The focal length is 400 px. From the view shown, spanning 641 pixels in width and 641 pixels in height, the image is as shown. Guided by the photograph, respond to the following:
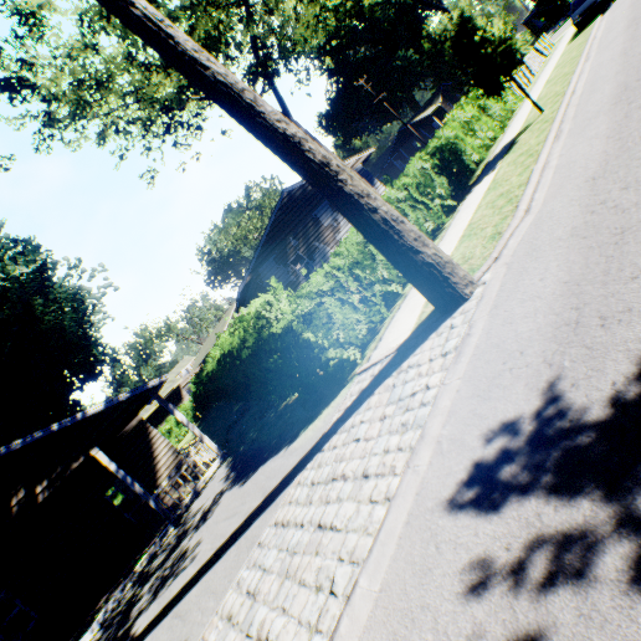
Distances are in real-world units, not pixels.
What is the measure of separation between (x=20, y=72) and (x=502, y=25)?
19.8 m

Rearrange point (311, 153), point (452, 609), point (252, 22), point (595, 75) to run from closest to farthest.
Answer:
point (452, 609) → point (311, 153) → point (595, 75) → point (252, 22)

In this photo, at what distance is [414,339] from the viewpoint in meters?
7.86

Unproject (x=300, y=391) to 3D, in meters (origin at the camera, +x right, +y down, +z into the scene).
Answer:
(-0.54, 1.75, 10.04)

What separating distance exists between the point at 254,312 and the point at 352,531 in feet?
20.1

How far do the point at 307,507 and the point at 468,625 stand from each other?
11.7 feet

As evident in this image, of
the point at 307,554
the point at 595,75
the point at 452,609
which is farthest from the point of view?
the point at 595,75

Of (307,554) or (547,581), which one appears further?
(307,554)

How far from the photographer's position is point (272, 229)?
2377 cm

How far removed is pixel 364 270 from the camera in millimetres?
10874

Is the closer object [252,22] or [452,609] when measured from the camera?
[452,609]

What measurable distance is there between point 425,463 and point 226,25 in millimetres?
28531

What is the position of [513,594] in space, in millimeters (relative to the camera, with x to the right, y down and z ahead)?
(1295, 1840, 2912)

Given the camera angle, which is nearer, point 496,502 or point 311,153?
point 496,502

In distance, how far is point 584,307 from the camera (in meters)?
4.52

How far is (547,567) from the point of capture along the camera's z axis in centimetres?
287

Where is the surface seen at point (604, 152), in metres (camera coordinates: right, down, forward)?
(5.10, -3.06, 7.31)

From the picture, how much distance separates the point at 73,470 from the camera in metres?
12.5

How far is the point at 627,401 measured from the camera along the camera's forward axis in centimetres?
327

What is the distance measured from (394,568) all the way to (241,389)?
12939 mm

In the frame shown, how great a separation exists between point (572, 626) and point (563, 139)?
10.8m

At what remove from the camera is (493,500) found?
3.61 meters

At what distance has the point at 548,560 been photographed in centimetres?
289
